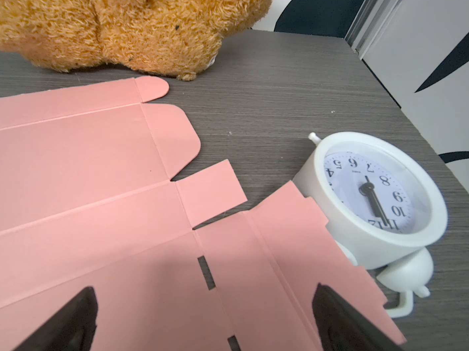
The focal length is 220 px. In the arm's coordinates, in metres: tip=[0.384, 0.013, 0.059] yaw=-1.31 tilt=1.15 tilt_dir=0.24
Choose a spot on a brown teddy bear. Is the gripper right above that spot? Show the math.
Brown teddy bear: pixel (152, 21)
Spot straight below the gripper: (200, 315)
Error right in the picture ~ -0.046 m
Error up in the picture ~ 0.187 m
Picture right, in the arm's axes = (cos(yaw), sin(yaw)) = (cos(-1.31), sin(-1.31)) = (0.258, -0.966)
Picture up, in the arm's axes = (-sin(yaw), cos(yaw)) = (0.966, 0.258)
Move = error right * picture right + error up * picture up = -0.046 * (0.258, -0.966) + 0.187 * (0.966, 0.258) = (0.169, 0.093) m
Goal = tip + move = (0.384, 0.013) + (0.169, 0.093) = (0.553, 0.106) m
Distance to move = sqrt(0.169**2 + 0.093**2) = 0.193 m
Lined up (within 0.02 m)? 0.193 >= 0.02, so no
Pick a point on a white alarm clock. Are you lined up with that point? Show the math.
White alarm clock: pixel (377, 196)
Spot straight below the gripper: (200, 315)
Error right in the picture ~ 0.120 m
Error up in the picture ~ 0.061 m
Picture right, in the arm's axes = (cos(yaw), sin(yaw)) = (cos(-1.31), sin(-1.31)) = (0.258, -0.966)
Picture up, in the arm's axes = (-sin(yaw), cos(yaw)) = (0.966, 0.258)
Move = error right * picture right + error up * picture up = 0.120 * (0.258, -0.966) + 0.061 * (0.966, 0.258) = (0.090, -0.100) m
Goal = tip + move = (0.384, 0.013) + (0.090, -0.100) = (0.474, -0.087) m
Distance to move = sqrt(0.090**2 + (-0.100)**2) = 0.135 m
Lined up (within 0.02 m)? 0.135 >= 0.02, so no
